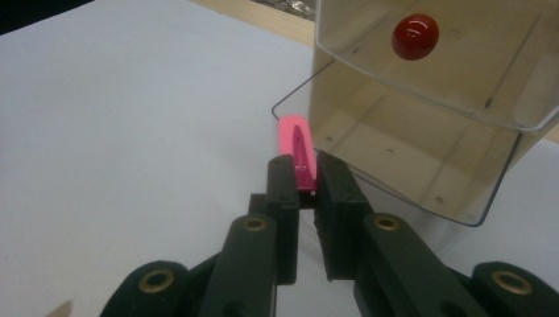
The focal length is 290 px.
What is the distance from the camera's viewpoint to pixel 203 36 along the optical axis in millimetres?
384

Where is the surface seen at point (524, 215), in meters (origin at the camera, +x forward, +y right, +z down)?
(0.220, 0.190, 0.045)

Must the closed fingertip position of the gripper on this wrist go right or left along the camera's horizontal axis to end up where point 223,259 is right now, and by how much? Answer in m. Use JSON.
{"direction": "left", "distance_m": 0.020}

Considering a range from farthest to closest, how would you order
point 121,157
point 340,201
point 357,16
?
1. point 121,157
2. point 357,16
3. point 340,201

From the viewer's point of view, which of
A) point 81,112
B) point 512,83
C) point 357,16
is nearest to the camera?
point 512,83

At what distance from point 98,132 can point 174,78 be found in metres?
0.101

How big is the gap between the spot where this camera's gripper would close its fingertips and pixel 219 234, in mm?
123

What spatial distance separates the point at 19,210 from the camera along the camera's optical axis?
0.740 feet

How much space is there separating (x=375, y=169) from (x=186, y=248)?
6.02 inches

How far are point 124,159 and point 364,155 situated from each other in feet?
0.687

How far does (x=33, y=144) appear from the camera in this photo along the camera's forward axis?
0.879ft

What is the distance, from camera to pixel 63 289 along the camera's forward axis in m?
0.189

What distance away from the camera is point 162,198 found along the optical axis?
0.757ft

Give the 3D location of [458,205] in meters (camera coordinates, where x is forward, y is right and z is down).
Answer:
(0.203, 0.128, 0.034)

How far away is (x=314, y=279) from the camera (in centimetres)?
19.2

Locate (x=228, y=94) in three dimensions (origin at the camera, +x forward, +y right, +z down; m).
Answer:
(0.310, -0.054, -0.069)

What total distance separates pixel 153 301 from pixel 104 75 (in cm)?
35.7

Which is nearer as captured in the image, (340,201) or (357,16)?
(340,201)

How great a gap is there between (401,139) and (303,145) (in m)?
0.150

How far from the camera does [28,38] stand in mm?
383

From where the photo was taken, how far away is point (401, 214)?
21.9cm

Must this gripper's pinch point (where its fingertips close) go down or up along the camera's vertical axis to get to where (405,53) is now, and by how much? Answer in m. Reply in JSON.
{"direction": "up", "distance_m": 0.049}

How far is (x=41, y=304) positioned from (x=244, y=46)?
1.049ft

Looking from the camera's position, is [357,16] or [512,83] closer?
[512,83]

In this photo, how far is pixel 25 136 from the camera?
0.274 metres

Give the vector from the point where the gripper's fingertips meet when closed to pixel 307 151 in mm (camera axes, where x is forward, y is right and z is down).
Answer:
(7, 3, -9)

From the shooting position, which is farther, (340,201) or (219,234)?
(219,234)
